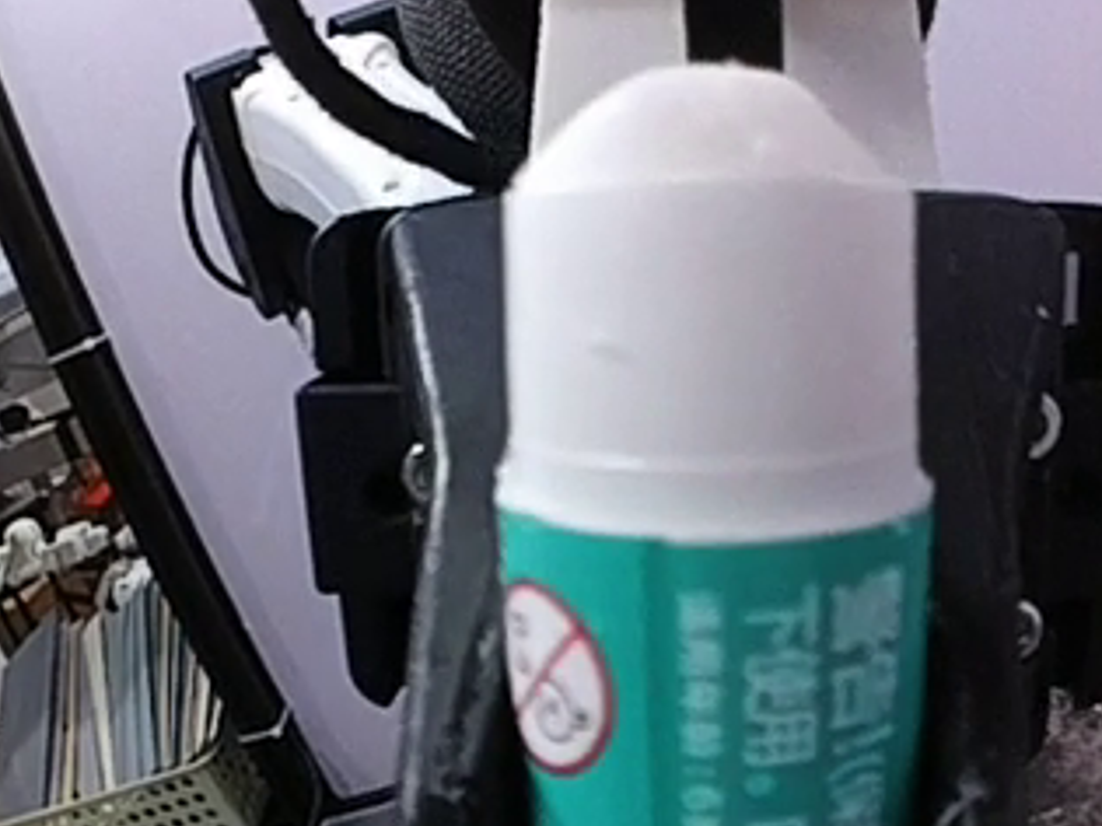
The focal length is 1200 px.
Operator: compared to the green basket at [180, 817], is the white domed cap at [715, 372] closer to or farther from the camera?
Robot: closer
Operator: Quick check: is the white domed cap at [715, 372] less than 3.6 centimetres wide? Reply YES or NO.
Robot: YES
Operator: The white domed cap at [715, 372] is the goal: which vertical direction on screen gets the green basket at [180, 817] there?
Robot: up
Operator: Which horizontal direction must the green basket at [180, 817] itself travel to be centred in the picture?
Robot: right
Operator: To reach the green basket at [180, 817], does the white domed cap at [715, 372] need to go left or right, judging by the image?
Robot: left
